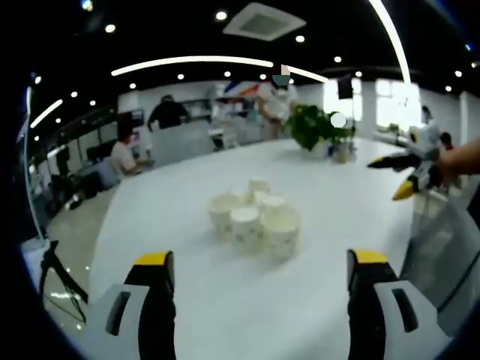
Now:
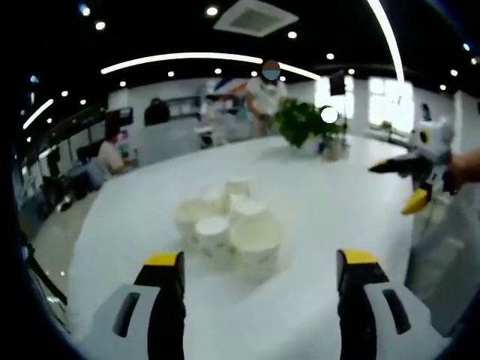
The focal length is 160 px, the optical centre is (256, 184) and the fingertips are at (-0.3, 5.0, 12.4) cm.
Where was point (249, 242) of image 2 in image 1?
[277, 226]
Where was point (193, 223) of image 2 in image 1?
[228, 213]
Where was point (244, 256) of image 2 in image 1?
[270, 238]
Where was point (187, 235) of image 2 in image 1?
[219, 226]
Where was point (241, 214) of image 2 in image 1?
[266, 205]
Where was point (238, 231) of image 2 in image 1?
[267, 218]
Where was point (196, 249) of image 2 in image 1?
[228, 236]
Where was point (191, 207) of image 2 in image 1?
[223, 200]
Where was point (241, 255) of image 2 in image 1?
[268, 238]
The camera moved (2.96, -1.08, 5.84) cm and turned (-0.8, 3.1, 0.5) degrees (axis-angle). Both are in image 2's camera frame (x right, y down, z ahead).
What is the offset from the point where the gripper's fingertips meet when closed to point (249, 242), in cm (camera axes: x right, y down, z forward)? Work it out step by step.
In image 1: (277, 226)
Lens distortion: small
With the camera's turn undone = (277, 226) rotated by (0.8, -3.1, -0.5) degrees = (269, 223)
Parallax in x = 269 − 249 = 20 px
Pixels from centre = 269 − 256 = 13 px
Depth = (focal length × move right − pixels from centre × move ahead) ÷ parallax = (160 × 2.96 − 13 × 5.84) ÷ 20 = (473.6 − 75.92) ÷ 20 = 397.68 ÷ 20 = 19.9 cm
Right of the camera ≈ -0.9 cm
Down from the camera ≈ 7.6 cm
Offset = (right, down, depth) − fingertips = (-0.9, 7.6, 19.9) − (-0.3, 5.0, 12.4) = (-0.6, 2.6, 7.5) cm
Between the fingers? no
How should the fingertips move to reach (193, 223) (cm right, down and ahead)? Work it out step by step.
In image 1: (228, 213)
Lens distortion: too large to triangulate
Depth by eye ≈ 23.5 cm
Right of the camera ≈ -9.9 cm
Down from the camera ≈ 6.2 cm
Offset = (right, down, depth) − fingertips = (-9.9, 6.2, 23.5) − (-0.3, 5.0, 12.4) = (-9.6, 1.2, 11.1) cm
Between the fingers? no
